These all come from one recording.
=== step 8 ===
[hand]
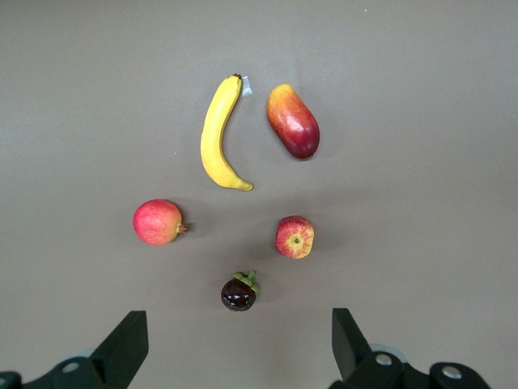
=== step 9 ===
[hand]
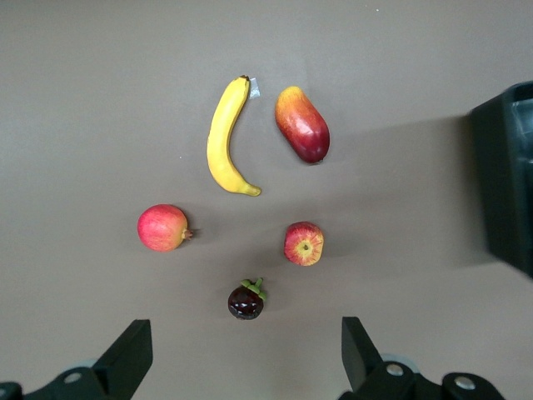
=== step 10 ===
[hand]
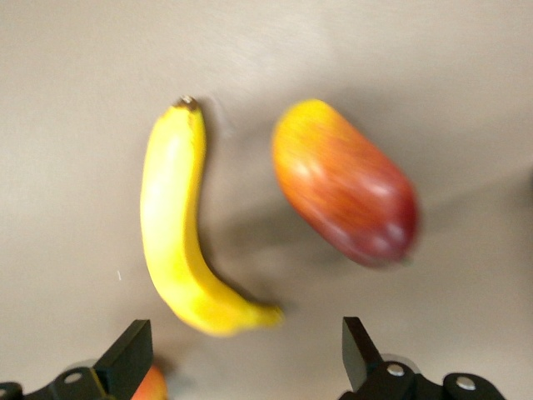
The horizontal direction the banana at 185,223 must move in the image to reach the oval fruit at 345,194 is right.
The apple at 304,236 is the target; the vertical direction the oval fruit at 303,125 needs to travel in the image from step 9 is down.
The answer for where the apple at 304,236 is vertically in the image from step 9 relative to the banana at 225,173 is down.
